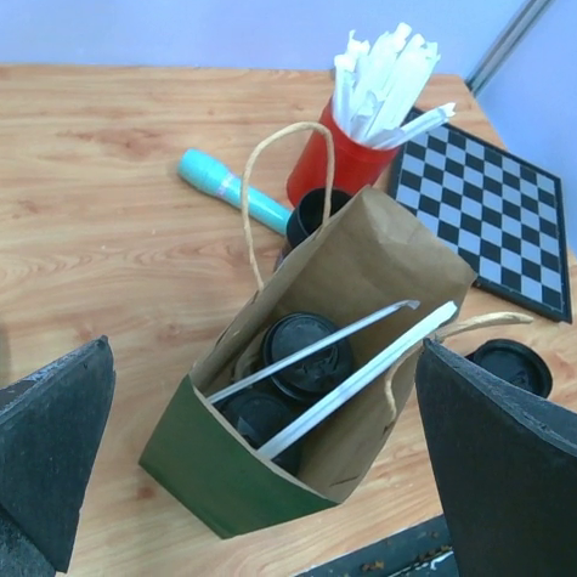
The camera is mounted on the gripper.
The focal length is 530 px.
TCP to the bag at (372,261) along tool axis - 218 mm
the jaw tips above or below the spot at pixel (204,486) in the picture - Above
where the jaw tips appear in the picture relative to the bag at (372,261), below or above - Below
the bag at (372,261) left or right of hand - Right
